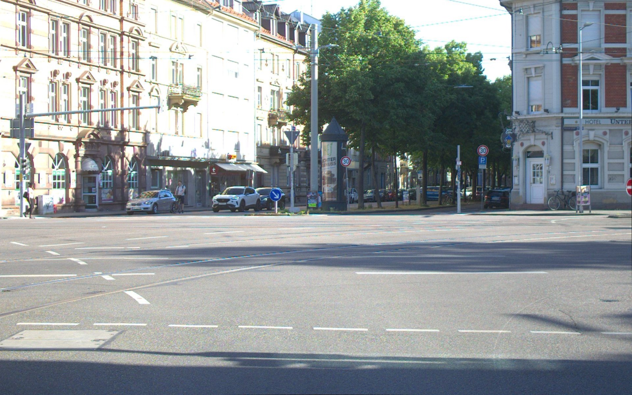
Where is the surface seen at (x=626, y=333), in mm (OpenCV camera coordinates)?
(3081, 1373, 11106)

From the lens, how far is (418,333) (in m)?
10.8

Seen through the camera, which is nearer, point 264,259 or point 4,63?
point 264,259

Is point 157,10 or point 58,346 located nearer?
point 58,346

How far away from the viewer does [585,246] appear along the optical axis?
23225 mm

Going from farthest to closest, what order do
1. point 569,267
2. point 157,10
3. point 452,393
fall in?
point 157,10 > point 569,267 > point 452,393

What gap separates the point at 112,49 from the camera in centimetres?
7128

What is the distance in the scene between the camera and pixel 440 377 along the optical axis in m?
8.61

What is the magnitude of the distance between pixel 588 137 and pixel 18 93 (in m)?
29.9

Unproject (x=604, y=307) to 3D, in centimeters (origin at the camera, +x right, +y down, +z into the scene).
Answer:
(335, 130, 1302)

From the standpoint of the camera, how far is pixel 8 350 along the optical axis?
30.7 ft

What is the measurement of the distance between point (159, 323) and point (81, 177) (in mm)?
57392

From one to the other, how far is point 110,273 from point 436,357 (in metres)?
8.48

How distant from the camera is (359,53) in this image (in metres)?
68.0

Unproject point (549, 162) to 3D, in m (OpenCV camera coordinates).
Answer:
(12.29, -1.59, 58.77)

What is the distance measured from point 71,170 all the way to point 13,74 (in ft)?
28.1

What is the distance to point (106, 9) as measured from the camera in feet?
229

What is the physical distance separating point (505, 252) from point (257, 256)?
480 centimetres

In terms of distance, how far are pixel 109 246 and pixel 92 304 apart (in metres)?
11.1

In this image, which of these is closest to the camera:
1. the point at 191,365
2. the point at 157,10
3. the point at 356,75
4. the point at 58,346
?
the point at 191,365

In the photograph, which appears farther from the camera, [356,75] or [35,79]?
[356,75]

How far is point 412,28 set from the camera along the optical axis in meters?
70.3

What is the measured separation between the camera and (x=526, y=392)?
8.12 meters
